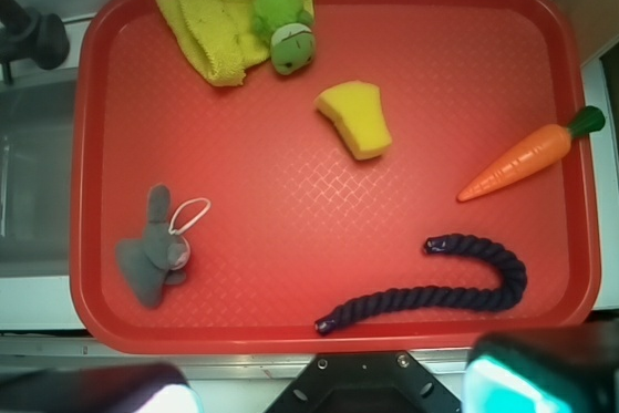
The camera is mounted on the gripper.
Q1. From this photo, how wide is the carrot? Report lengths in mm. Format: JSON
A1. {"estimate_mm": 29}

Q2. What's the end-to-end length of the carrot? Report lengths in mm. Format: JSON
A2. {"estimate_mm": 139}

